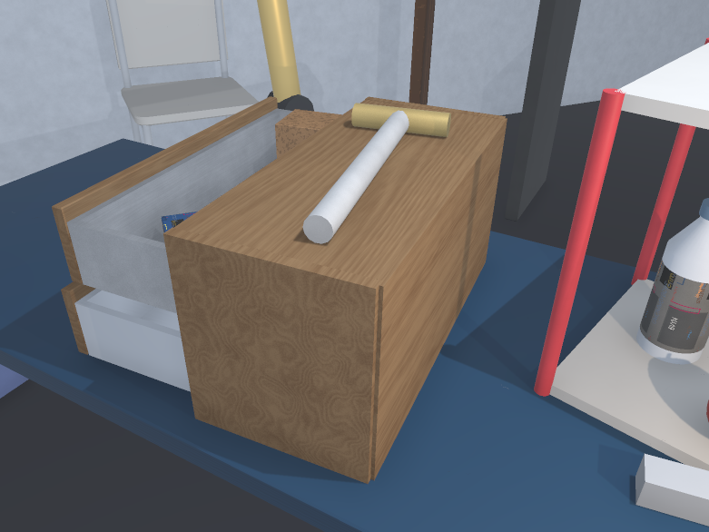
> In the actual world, the hammer at pixel (369, 161) is how far from the point at (671, 349)?
roughly 38.4 cm
> How far is the hammer at pixel (369, 161) from where the picture was taken?
About 56.1 cm from the camera.
> Is the distance from the camera to the point at (157, 296) greater than the distance to the point at (145, 490)? True or false?
False.
